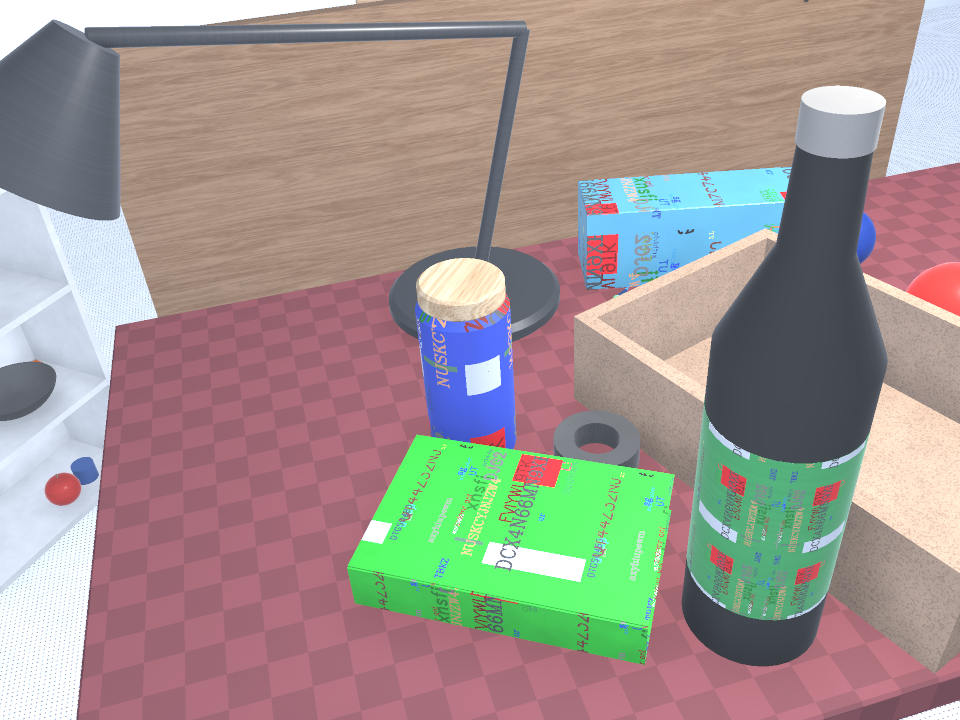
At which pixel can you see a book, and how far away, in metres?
[519,546], 0.518 metres

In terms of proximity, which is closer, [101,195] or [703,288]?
[101,195]

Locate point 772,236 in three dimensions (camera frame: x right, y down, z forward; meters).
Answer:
(0.233, -0.098, 0.706)

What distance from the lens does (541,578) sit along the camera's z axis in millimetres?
498

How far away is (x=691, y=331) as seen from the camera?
705 mm

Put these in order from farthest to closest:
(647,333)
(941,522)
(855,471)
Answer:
(647,333), (941,522), (855,471)

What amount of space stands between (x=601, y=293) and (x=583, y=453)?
233 mm

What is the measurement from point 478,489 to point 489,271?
0.14 meters

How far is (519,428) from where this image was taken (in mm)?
652

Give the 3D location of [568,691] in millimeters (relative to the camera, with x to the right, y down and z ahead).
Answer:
(48, 178, 477)

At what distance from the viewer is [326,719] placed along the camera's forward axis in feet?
1.55

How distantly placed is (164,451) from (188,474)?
3.6 cm

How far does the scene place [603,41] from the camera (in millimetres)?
1068

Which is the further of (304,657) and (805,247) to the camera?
(304,657)

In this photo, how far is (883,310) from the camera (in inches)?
25.16

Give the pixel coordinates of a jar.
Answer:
[467,352]

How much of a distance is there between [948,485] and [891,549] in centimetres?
14.5

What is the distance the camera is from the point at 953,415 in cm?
62.4

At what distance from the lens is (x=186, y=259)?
1080mm
